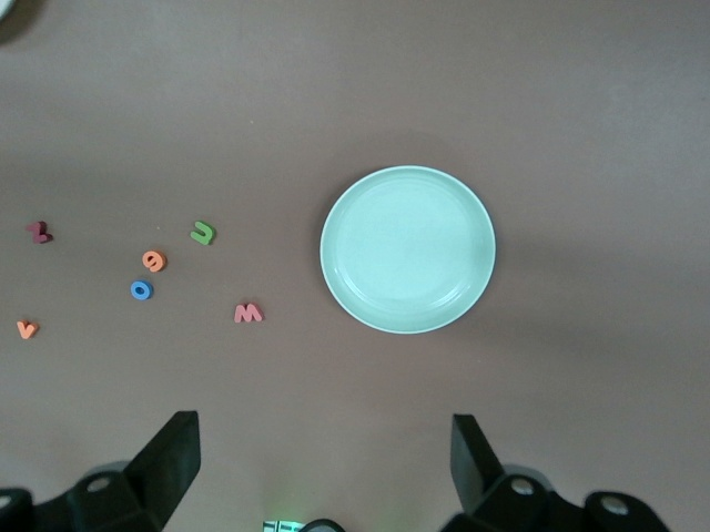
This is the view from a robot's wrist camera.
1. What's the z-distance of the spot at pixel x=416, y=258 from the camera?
~51.0 centimetres
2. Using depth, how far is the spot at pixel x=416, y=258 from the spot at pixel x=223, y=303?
~25.1 centimetres
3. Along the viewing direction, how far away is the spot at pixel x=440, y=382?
~56.6 centimetres
